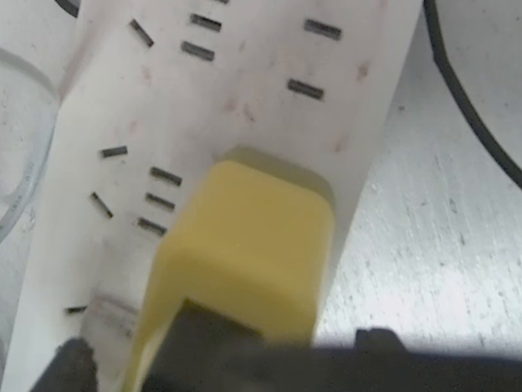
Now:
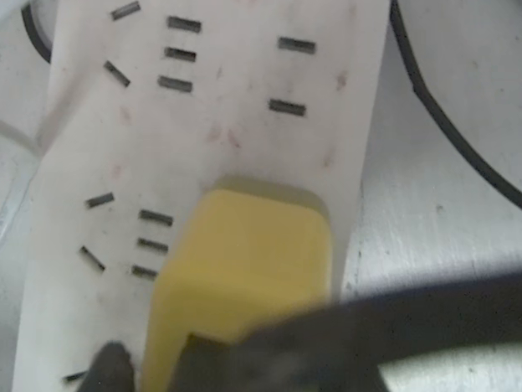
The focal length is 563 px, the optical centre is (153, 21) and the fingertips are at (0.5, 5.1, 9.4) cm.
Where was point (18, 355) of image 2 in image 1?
[24, 289]
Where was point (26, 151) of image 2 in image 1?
[50, 99]
